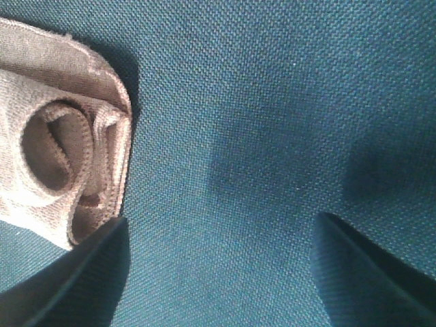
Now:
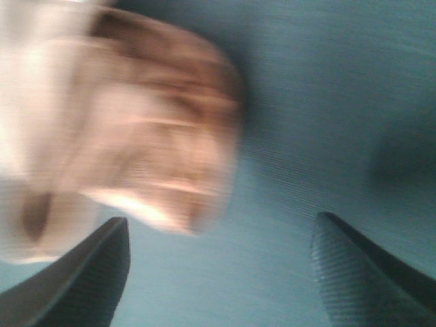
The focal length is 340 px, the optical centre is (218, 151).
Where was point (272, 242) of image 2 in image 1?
[169, 252]
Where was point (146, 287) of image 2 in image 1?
hidden
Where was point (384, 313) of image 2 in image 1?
on the gripper
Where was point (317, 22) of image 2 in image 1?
[188, 38]
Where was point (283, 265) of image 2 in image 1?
[180, 274]
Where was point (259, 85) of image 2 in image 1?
[142, 98]
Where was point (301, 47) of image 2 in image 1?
[176, 61]
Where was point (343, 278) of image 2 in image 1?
on the gripper
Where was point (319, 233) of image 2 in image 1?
on the gripper
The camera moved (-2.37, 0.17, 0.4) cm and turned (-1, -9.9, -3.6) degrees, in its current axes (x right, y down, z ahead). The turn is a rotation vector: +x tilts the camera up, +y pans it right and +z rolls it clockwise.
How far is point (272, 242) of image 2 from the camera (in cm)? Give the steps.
Same point in image 1: (169, 252)
Lens distortion: small
Corrected for the turn = (169, 252) rotated by (1, 9.9, 3.6) degrees = (222, 243)
Parallax in x = 222 - 272 = -50 px
Pixels from centre = 222 - 218 = 4 px
Depth = (focal length * move right - pixels from centre * move ahead) / parallax = (340 * (-2.37) - 4 * 0.4) / (-50) = (-805.8 - 1.6) / (-50) = -807.4 / (-50) = 16.1 cm
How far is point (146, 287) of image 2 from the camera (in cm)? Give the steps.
Same point in image 1: hidden, so can't triangulate
Depth: about 21.7 cm
